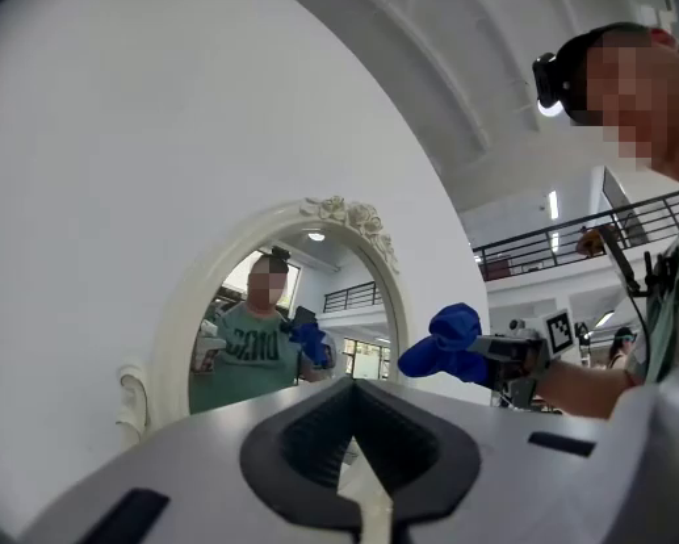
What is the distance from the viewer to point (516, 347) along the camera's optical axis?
0.20 m

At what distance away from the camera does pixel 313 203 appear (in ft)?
1.27

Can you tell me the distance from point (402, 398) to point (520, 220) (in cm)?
541.4

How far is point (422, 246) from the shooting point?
0.75 meters

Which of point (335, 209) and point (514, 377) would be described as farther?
point (335, 209)

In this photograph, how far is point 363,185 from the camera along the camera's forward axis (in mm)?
562

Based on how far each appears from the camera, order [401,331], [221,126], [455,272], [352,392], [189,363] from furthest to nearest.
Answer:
[455,272] → [401,331] → [221,126] → [189,363] → [352,392]

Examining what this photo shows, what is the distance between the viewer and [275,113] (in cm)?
40.1

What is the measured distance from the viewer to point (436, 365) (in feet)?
0.79

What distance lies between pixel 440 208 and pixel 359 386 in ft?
4.18

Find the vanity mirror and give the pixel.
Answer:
[280, 327]

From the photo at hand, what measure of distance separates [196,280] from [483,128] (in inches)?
200.69

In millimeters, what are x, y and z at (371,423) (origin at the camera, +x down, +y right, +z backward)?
(75, 15, -83)

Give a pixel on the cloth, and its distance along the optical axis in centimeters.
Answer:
(449, 343), 23.6 centimeters

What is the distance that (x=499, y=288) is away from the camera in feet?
9.57

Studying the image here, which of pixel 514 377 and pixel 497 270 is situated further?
pixel 497 270

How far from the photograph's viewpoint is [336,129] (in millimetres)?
557

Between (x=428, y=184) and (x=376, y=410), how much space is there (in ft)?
4.16

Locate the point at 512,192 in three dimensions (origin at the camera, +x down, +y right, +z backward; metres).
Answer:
(-1.776, 3.698, -3.250)
